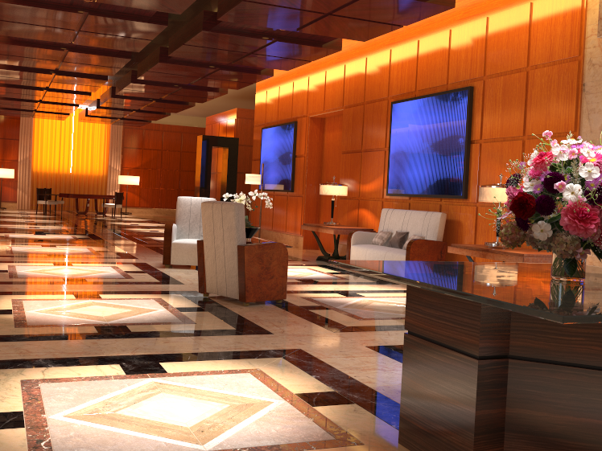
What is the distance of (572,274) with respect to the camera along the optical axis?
3.01 metres

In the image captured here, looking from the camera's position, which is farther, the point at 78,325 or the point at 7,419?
the point at 78,325

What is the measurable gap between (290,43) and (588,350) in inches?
333

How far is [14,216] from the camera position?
2128 cm

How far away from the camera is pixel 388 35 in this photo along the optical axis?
444 inches

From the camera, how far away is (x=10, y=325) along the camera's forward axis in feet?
17.0

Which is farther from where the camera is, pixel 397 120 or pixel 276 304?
pixel 397 120

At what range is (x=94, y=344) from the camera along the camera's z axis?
474cm

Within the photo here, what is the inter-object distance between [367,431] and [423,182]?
7122 mm

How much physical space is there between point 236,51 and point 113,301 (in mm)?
5847

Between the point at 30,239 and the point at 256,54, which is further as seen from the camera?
the point at 30,239

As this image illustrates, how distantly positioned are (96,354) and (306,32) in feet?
20.8

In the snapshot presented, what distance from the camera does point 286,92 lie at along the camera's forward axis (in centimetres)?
1513

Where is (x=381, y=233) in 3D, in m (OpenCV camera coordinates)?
(1.16, 0.11, 10.37)

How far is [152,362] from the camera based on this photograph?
14.2ft

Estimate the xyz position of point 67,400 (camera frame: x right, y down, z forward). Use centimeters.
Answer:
(-114, 85, 348)

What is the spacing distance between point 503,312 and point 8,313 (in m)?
4.30

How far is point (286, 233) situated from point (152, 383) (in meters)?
11.1

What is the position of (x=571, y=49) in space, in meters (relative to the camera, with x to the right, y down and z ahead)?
(2.89, -1.89, 7.60)

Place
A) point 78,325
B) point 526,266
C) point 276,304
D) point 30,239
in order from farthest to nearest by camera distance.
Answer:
point 30,239
point 276,304
point 78,325
point 526,266

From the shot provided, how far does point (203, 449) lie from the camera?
2925 mm

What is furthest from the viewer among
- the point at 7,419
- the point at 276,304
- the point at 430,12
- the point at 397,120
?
the point at 397,120

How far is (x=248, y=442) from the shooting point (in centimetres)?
304
